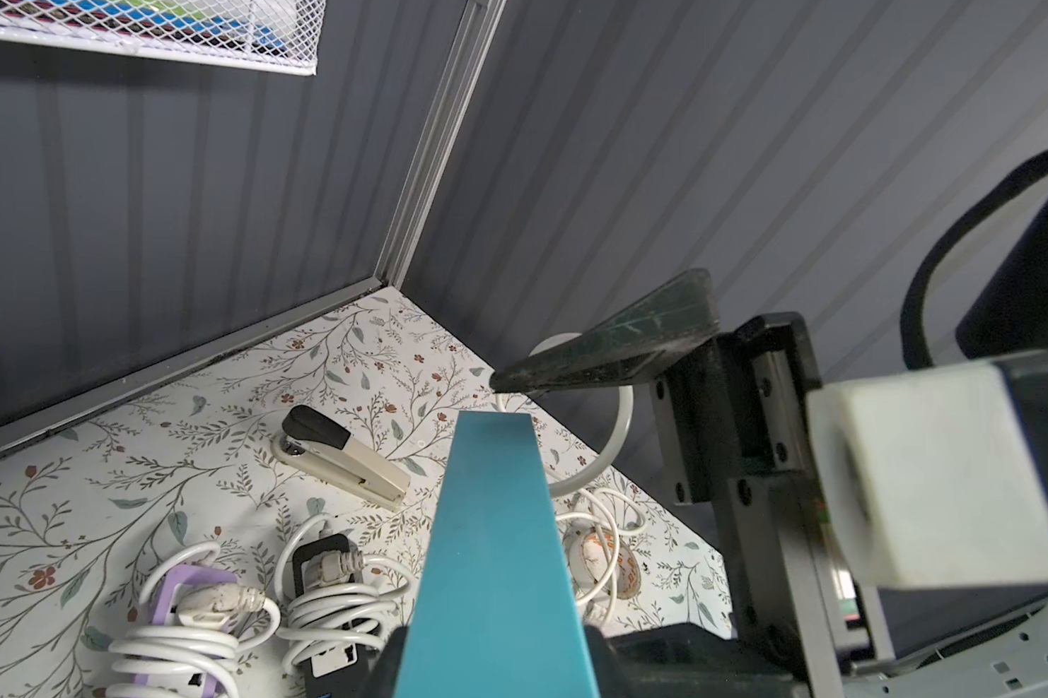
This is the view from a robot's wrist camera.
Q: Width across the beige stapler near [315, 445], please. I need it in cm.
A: 5.7 cm.
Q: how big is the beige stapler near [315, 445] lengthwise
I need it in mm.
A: 141 mm.
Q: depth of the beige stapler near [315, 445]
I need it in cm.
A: 49.1 cm.
